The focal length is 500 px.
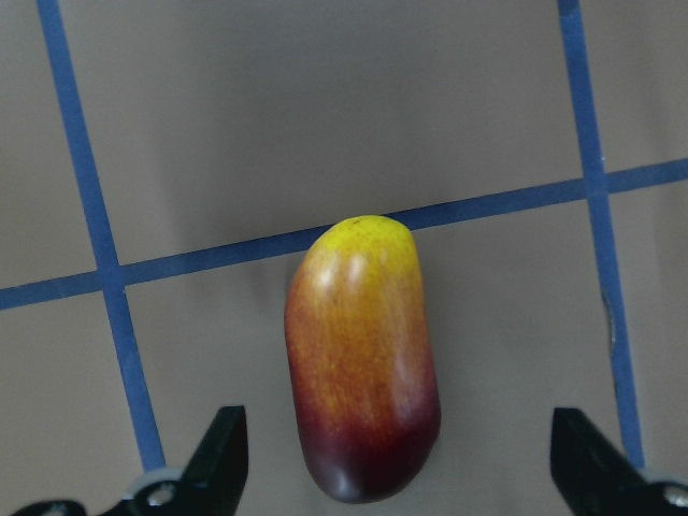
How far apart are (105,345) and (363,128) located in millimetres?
159

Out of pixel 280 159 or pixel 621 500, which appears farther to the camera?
pixel 280 159

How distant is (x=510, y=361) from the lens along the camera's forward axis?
9.55 inches

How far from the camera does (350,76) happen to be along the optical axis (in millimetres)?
230

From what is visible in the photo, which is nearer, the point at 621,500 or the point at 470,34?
the point at 621,500

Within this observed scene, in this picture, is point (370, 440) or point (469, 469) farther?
point (469, 469)

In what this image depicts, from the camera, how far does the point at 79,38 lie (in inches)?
8.91

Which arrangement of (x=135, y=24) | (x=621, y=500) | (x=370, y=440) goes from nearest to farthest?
(x=621, y=500)
(x=370, y=440)
(x=135, y=24)

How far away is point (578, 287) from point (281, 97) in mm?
168

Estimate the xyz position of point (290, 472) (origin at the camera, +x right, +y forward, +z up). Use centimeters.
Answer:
(-2.7, 24.4, -10.4)

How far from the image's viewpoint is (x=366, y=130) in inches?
9.14

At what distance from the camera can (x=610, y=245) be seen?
239 millimetres

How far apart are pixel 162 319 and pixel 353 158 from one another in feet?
0.39

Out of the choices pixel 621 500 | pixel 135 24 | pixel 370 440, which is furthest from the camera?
pixel 135 24

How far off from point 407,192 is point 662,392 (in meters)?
0.16

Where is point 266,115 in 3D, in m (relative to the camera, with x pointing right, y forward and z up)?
(-0.037, 0.231, 0.067)

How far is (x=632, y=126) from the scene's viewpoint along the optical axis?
0.23 meters

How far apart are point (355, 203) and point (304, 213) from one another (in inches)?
0.95

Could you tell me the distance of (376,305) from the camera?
7.64 inches

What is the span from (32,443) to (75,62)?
7.14 inches

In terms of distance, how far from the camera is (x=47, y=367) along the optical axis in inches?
9.34

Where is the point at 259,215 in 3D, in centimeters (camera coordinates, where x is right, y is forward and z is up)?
(-4.1, 23.4, 2.1)

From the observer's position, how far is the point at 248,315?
238 millimetres
